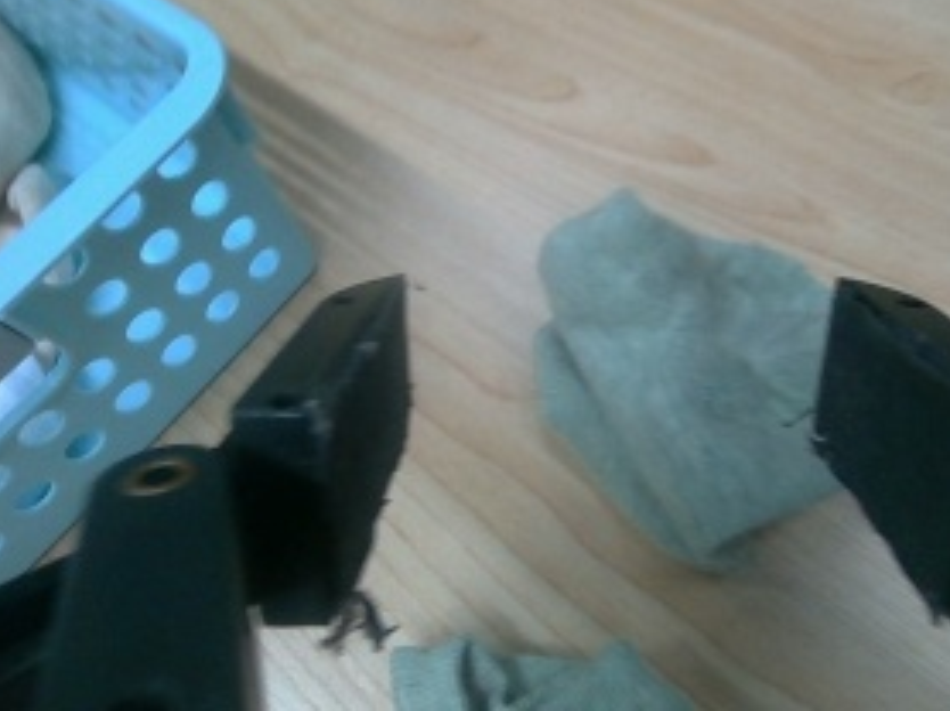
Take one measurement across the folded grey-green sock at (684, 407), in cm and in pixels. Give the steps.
Physical span ≈ 8.8 cm
Endpoints: (681, 226), (687, 561)
Span in the image = sqrt((687 - 681)^2 + (561 - 226)^2) = 335 px
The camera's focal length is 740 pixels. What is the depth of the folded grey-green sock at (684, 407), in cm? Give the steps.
Depth = focal length * physical span / span in the image = 740 * 8.8 / 335 = 19.4 cm
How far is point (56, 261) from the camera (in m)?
0.129
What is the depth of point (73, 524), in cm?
18.8
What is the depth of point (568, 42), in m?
0.251
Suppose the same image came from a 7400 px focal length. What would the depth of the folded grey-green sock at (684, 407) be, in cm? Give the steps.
Depth = focal length * physical span / span in the image = 7400 * 8.8 / 335 = 194.4 cm
